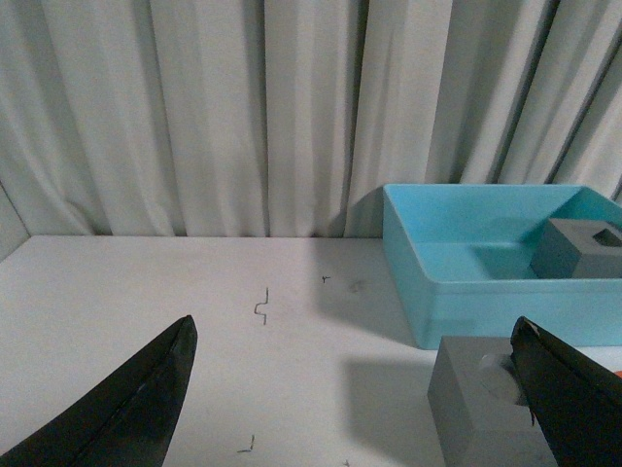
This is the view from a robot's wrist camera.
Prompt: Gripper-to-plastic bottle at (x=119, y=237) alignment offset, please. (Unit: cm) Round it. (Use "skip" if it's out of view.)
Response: skip

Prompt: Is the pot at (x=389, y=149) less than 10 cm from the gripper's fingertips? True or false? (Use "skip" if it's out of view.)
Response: skip

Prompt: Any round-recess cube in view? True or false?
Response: true

